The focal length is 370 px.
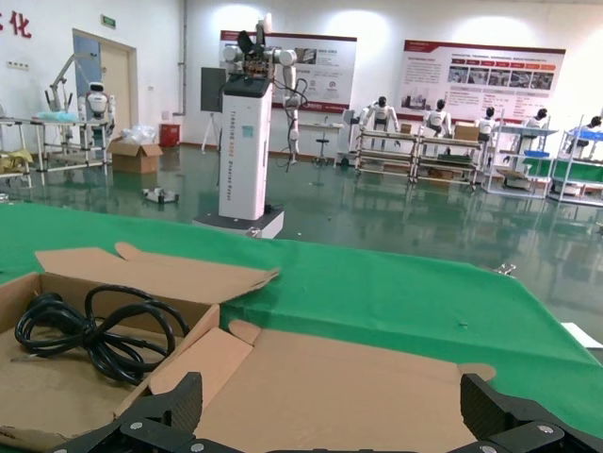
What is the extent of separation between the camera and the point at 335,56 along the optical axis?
630.6 cm

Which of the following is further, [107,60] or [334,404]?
[107,60]

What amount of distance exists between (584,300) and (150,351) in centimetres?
299.1

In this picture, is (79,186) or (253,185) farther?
(79,186)

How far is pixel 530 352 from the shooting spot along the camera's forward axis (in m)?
0.480

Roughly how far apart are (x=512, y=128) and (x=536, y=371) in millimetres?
6224

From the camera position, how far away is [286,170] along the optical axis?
5888 millimetres

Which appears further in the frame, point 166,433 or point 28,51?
point 28,51

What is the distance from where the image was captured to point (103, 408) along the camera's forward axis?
0.326m

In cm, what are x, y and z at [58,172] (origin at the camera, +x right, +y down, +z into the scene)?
(-318.5, -73.4, 475.7)

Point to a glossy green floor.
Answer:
[396, 222]

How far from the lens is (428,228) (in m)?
3.797

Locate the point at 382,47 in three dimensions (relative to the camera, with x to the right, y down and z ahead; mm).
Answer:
(1342, -3055, 6200)

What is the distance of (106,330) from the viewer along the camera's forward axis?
384mm

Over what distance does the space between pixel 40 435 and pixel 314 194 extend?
4.516 meters

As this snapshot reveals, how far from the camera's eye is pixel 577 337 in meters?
0.533

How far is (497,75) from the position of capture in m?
5.991

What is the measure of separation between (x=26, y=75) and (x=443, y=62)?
6.096 meters
